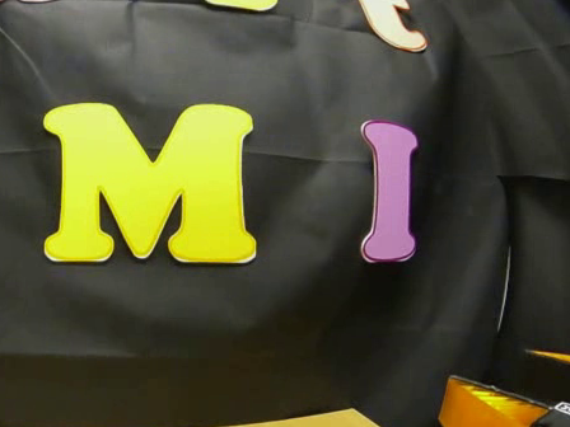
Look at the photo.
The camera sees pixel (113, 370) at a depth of 20.5 inches.
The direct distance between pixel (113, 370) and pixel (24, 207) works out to 12.4 inches.
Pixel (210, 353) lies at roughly 23.5 inches from the camera.
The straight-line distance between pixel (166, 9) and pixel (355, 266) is 23.9 inches.
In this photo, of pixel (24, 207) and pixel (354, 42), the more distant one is pixel (354, 42).
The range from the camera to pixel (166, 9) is 25.5 inches.
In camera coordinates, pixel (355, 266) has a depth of 29.0 inches.
